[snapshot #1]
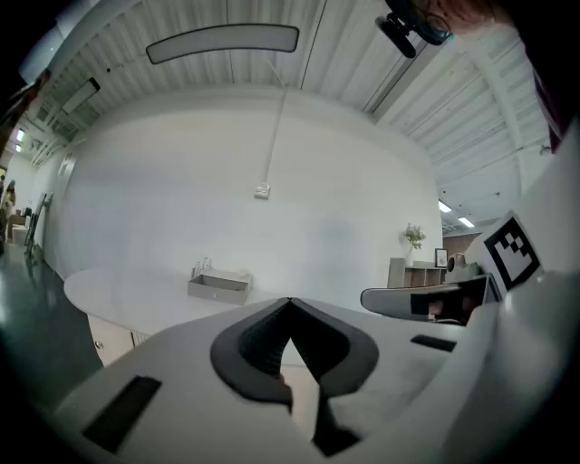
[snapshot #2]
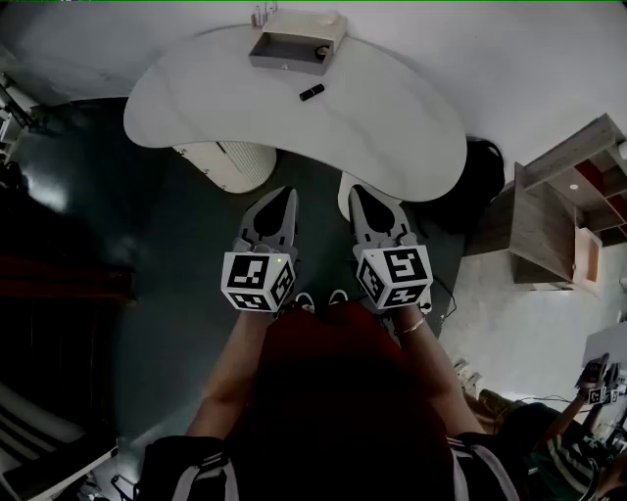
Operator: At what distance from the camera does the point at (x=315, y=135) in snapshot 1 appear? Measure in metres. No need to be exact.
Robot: 0.87 m.
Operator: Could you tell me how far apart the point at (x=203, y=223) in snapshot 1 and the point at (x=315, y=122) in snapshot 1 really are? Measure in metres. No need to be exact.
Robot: 1.08 m.
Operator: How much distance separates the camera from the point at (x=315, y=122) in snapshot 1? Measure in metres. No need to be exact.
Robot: 0.90 m.
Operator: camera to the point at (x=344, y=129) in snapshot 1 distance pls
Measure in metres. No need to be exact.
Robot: 0.93 m.
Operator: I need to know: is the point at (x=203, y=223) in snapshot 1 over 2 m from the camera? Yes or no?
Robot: No.
